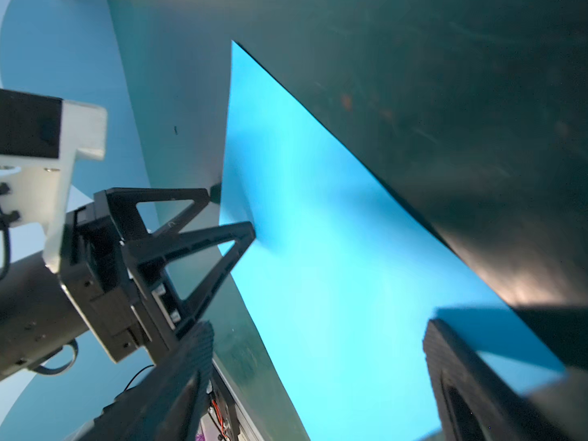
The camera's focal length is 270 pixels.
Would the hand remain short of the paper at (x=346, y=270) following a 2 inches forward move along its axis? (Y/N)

N

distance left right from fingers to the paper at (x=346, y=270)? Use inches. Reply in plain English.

Measured left/right from the fingertips, the paper at (x=346, y=270) sits 0.6 inches to the right.

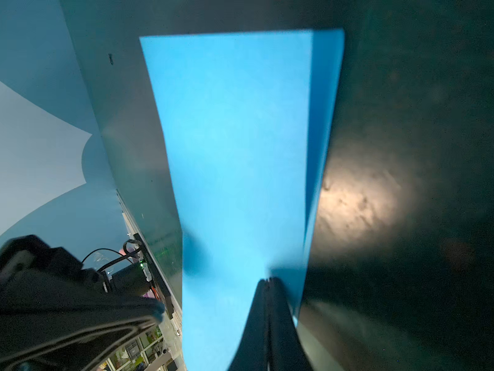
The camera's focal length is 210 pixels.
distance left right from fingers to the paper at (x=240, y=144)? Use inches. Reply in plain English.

Measured left/right from the fingertips, the paper at (x=240, y=144) sits 0.3 inches to the left.

